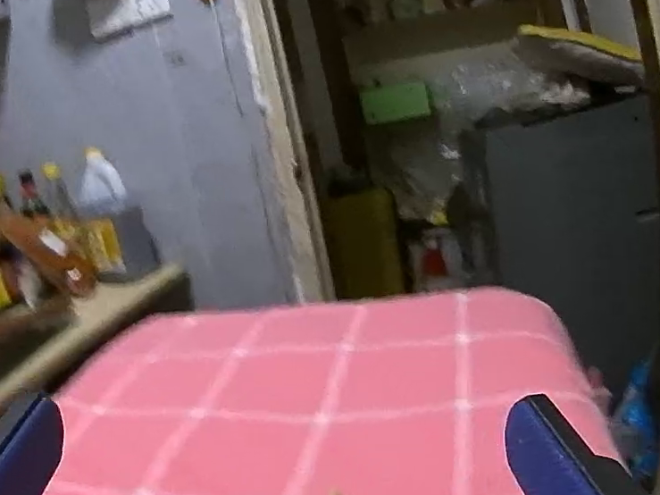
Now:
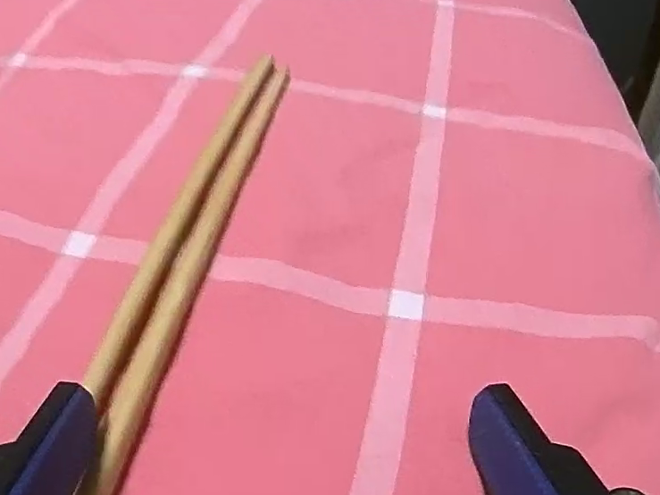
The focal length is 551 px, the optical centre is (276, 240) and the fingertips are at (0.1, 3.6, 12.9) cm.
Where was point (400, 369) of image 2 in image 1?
out of view
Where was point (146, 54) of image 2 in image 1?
[245, 492]
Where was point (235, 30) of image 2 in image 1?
[309, 465]
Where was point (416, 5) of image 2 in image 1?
[440, 413]
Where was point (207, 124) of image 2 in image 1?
out of view
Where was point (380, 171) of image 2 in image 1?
out of view
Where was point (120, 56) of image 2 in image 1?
out of view
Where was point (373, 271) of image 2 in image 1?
out of view
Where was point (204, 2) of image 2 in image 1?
[279, 438]
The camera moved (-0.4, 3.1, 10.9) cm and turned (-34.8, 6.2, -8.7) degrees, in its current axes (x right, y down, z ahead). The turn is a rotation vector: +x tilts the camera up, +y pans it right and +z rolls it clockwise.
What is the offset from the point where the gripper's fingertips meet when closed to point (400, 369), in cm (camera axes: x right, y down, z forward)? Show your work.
Same point in image 1: out of view, so can't triangulate
Estimated depth: about 13.5 cm
Right of the camera: about 3.2 cm
Down from the camera: about 3.3 cm
From the fingertips = (right, down, depth) - fingertips = (3.2, 3.3, 13.5) - (0.1, 3.6, 12.9) = (3.1, -0.3, 0.6) cm
Is that point where the fingertips would close? maybe
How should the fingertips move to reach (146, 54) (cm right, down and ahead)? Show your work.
Same point in image 1: (245, 492)
Lens distortion: too large to triangulate
Estimated depth: about 25.6 cm
Right of the camera: about -6.4 cm
Down from the camera: about -9.2 cm
From the fingertips = (right, down, depth) - fingertips = (-6.4, -9.2, 25.6) - (0.1, 3.6, 12.9) = (-6.5, -12.8, 12.7) cm
Is that point where the fingertips would close? no
